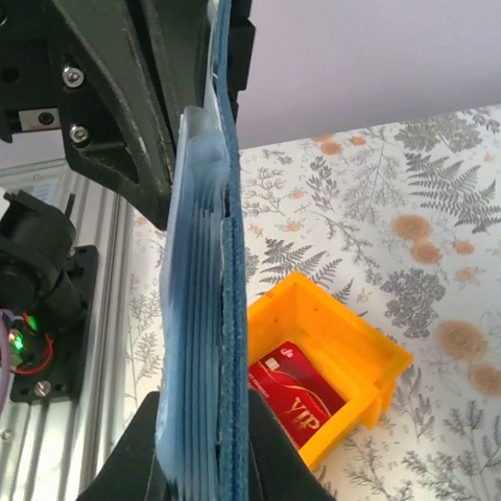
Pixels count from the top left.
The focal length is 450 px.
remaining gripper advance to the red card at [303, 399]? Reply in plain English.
The forward offset of the red card at [303, 399] from the gripper's fingertips along the tool axis is 0.217m.
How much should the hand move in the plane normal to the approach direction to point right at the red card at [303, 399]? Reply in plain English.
Aligning the claw with the red card at [303, 399] in the gripper frame takes 0.079m to the right and 0.199m down.
